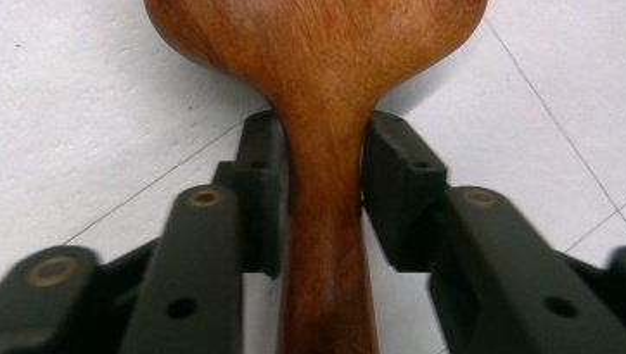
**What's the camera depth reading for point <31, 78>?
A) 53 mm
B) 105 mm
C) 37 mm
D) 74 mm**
B)

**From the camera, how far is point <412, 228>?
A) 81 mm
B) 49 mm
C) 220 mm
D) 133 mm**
A)

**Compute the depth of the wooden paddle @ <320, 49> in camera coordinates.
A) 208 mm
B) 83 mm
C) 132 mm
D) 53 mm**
B)

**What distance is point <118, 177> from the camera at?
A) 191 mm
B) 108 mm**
B)

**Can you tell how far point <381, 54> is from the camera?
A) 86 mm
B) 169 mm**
A)

